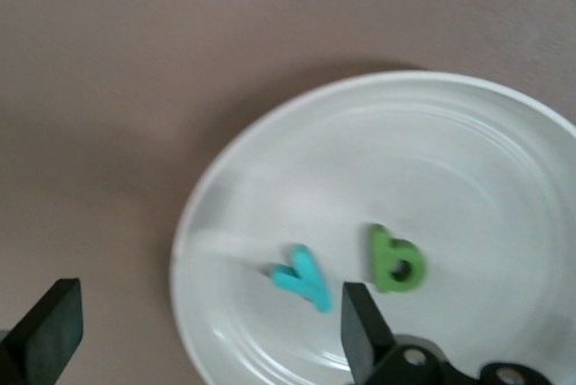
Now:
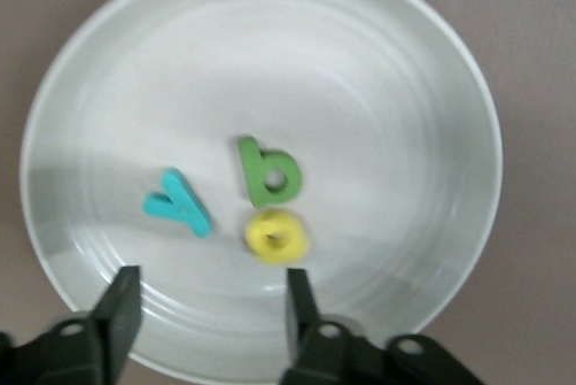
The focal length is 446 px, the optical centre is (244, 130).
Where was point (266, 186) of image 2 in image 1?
[391, 274]
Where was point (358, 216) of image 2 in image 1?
[475, 310]
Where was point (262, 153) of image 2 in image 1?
[391, 244]
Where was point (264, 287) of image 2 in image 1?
hidden
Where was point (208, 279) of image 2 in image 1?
[321, 352]
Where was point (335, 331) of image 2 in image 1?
on the gripper
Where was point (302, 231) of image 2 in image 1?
[418, 318]
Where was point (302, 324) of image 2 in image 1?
on the gripper
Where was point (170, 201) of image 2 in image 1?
[298, 276]
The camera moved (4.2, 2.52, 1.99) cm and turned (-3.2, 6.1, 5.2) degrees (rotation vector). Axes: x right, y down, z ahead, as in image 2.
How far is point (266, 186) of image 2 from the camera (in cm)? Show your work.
Match in image 1: (391, 274)
Lens distortion: small
Without the rotation = (391, 274) rotated by (3.2, -6.1, -5.2) degrees = (349, 232)
Disparity in x = 349 − 266 = 83 px
Pixels from centre = 349 − 244 = 105 px
Depth = (focal length × move right − pixels from centre × move ahead) / disparity = (446 × 4.2 − 105 × 1.99) / 83 = (1873.2 − 208.95) / 83 = 1664.25 / 83 = 20.1 cm
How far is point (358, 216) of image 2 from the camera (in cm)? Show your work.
Match in image 1: (475, 310)
Lens distortion: small
Without the rotation = (475, 310) rotated by (3.2, -6.1, -5.2) degrees = (427, 256)
Disparity in x = 427 − 358 = 69 px
Pixels from centre = 427 − 244 = 183 px
Depth = (focal length × move right − pixels from centre × move ahead) / disparity = (446 × 4.2 − 183 × 1.99) / 69 = (1873.2 − 364.17) / 69 = 1509.03 / 69 = 21.9 cm
